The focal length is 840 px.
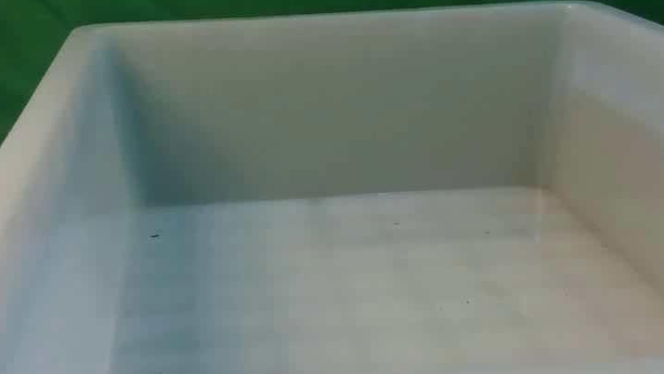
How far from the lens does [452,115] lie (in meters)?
0.666

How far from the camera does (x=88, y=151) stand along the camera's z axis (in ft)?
1.537

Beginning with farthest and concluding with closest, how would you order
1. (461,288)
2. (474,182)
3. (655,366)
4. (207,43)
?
(474,182) > (207,43) > (461,288) > (655,366)

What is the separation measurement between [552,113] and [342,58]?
0.554ft

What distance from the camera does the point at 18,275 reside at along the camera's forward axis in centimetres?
28.0

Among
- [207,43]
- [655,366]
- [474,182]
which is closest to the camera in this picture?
[655,366]

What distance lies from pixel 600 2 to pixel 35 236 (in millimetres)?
524

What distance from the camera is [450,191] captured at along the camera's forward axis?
0.693m

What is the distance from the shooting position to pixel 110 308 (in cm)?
48.4

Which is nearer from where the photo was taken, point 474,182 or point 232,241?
point 232,241

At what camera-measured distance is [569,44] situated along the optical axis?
0.650 metres

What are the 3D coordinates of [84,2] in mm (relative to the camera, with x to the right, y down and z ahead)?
(-188, -140, 631)

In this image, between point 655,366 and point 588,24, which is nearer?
point 655,366

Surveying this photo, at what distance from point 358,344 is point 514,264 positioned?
14.8cm

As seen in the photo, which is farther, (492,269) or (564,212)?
(564,212)

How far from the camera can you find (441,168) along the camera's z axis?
2.232 feet

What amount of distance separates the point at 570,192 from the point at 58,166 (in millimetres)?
413

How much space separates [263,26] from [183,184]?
0.448ft

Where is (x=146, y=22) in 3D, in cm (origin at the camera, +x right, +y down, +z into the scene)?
(-13.8, -12.2, 62.0)

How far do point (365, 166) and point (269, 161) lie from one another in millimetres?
76

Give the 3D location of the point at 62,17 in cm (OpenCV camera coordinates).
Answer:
(-20.5, -13.0, 63.2)

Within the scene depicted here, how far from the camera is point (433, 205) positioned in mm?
665

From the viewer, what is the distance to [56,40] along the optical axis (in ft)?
2.088
